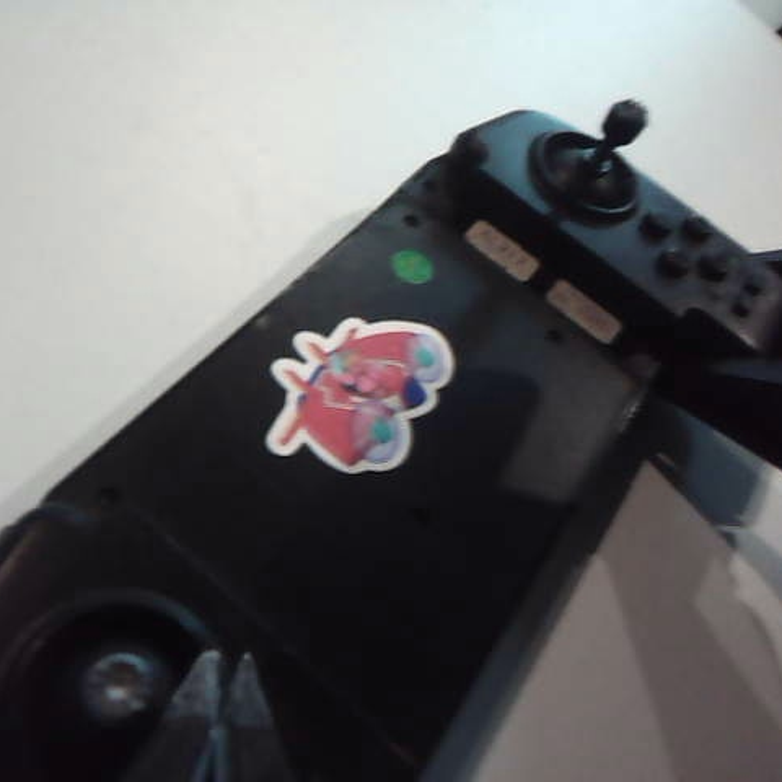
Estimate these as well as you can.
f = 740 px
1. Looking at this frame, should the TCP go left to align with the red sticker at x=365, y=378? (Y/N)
N.
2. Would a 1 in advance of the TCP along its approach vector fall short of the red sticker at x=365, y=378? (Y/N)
Y.
